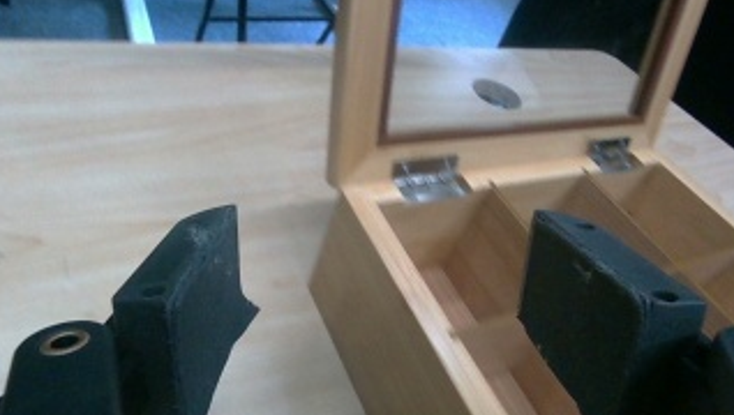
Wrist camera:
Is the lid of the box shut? No, it's open.
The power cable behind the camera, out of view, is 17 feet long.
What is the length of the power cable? 17 feet
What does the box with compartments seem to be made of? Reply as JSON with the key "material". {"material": "wood"}
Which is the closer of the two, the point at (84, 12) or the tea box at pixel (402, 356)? The tea box at pixel (402, 356)
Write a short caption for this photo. Gripper beside an open compartment box
